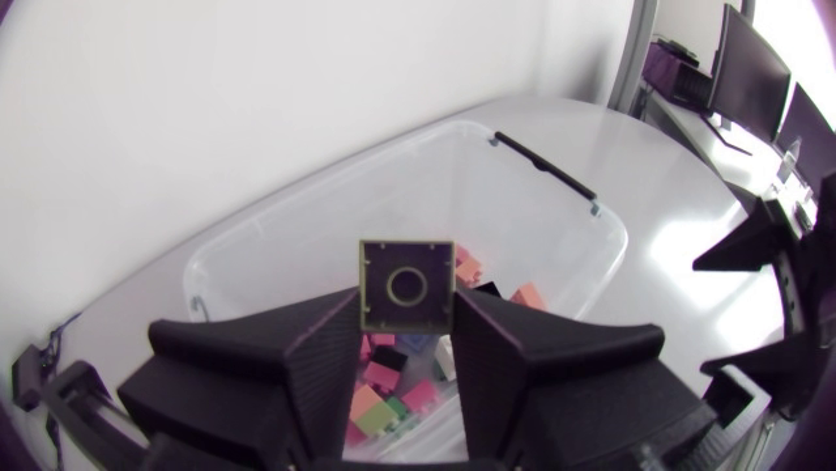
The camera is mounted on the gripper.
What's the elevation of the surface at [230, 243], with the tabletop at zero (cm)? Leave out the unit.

17.5

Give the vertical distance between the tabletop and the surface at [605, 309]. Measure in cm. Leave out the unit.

0.0

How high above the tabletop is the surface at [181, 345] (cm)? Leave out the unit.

27.8

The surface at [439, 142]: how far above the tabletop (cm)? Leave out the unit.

16.9

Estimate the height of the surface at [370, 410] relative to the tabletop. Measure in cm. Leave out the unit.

6.4

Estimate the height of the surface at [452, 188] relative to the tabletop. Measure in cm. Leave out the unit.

11.1

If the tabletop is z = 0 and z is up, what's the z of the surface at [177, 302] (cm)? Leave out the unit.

0.0

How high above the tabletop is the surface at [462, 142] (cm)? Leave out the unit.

16.2

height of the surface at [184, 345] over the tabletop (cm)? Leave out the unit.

27.8

